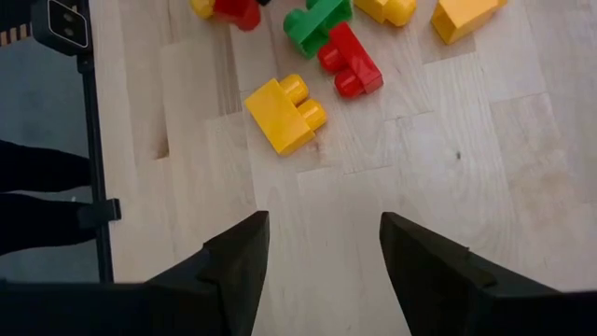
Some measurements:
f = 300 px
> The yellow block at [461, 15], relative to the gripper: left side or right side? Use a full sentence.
For alignment with the yellow block at [461, 15], the direction of travel is right.
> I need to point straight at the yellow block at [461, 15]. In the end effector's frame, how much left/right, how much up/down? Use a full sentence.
It's 12.5 cm to the right and 8.9 cm up in the gripper's frame.
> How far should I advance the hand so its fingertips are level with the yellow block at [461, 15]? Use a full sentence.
The gripper's remaining advance to be level with the yellow block at [461, 15] is 18.6 cm.
